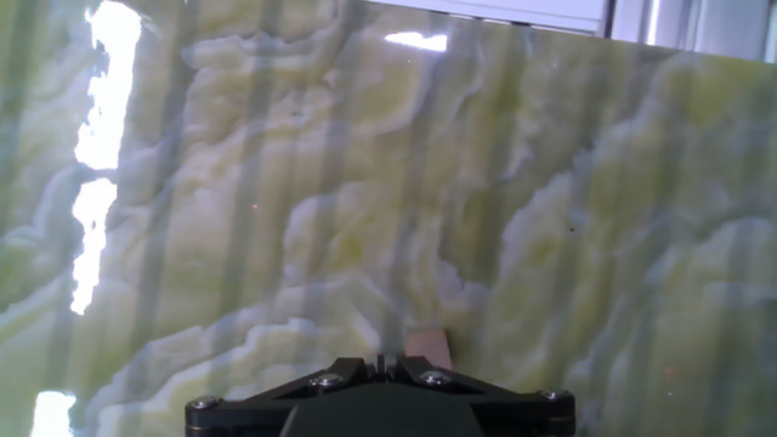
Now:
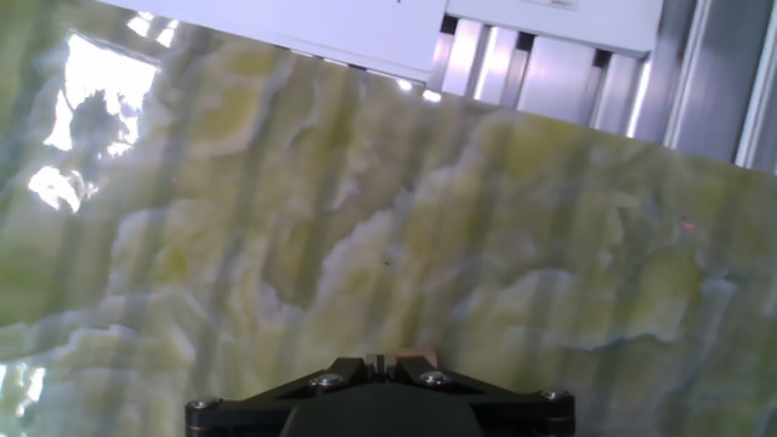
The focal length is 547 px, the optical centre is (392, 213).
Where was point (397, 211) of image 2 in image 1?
[577, 173]
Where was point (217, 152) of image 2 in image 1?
[382, 129]
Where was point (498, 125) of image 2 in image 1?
[677, 70]
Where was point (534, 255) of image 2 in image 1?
[729, 205]
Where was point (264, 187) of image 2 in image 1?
[433, 161]
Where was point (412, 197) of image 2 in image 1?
[591, 156]
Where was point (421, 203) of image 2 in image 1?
[602, 162]
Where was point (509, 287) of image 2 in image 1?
[705, 241]
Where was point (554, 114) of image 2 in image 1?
[734, 54]
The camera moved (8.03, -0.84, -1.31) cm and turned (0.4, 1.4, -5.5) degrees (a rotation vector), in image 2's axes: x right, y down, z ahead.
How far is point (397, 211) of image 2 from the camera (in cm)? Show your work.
In image 1: (577, 173)
Lens distortion: small
Without the rotation = (577, 173) rotated by (-0.4, -1.4, 5.5) degrees = (565, 194)
Disparity in x = 565 - 397 = 168 px
Pixels from centre = 565 - 392 = 173 px
Depth = (focal length * move right - pixels from centre * move ahead) / disparity = (547 * 8.03 - 173 * (-1.31)) / 168 = (4392.41 - (-226.63)) / 168 = 4619.04 / 168 = 27.5 cm
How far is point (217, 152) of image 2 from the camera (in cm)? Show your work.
In image 1: (382, 129)
Lens distortion: small
Without the rotation = (382, 129) rotated by (-0.4, -1.4, 5.5) degrees = (377, 132)
Disparity in x = 377 - 217 = 160 px
Pixels from centre = 377 - 392 = -15 px
Depth = (focal length * move right - pixels from centre * move ahead) / disparity = (547 * 8.03 - (-15) * (-1.31)) / 160 = (4392.41 - 19.65) / 160 = 4372.76 / 160 = 27.3 cm
